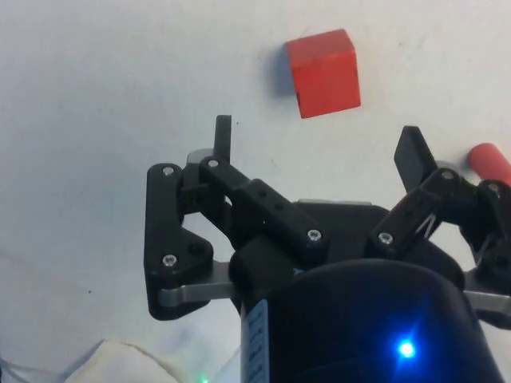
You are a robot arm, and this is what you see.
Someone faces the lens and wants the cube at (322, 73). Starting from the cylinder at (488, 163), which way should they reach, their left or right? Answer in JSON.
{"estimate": "right"}
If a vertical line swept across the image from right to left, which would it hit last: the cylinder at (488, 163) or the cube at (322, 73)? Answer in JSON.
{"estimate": "the cube"}
